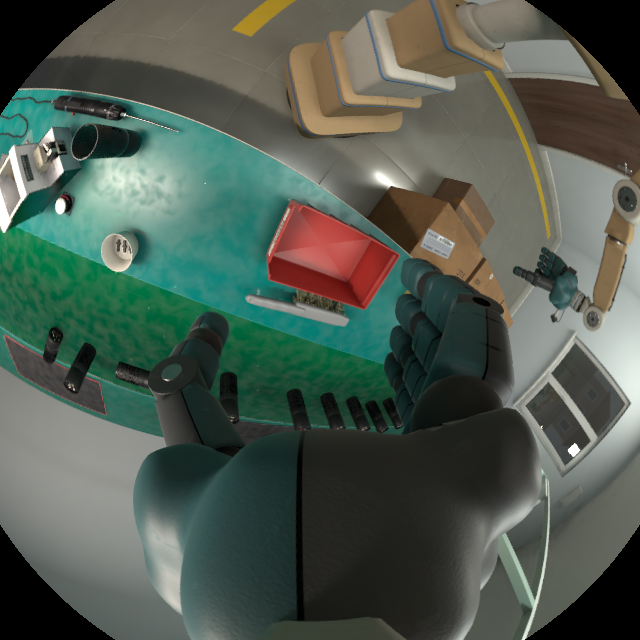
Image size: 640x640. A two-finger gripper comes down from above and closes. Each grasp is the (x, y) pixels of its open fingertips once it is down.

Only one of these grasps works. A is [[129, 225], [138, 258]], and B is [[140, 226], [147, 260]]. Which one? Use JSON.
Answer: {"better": "A", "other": "slips"}

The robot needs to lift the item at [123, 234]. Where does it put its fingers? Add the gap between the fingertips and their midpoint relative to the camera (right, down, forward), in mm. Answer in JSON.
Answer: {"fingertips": [[123, 224], [140, 257]], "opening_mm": 88, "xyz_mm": [-411, -172, 361]}

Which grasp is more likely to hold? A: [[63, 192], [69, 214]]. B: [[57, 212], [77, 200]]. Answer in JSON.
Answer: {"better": "B", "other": "blocked"}

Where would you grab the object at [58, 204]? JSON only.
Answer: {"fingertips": [[60, 216], [76, 198]]}

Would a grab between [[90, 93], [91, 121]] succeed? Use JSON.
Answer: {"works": true}

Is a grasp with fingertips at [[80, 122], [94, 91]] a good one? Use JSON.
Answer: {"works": true}

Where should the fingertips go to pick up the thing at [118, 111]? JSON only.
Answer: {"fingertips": [[84, 119], [95, 95]]}

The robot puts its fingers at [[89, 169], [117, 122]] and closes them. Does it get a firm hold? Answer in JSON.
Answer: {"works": true}

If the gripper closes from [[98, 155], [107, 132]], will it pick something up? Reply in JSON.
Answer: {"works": false, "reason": "too_narrow"}

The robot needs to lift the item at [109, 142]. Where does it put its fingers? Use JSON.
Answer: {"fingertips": [[99, 167], [113, 117]]}

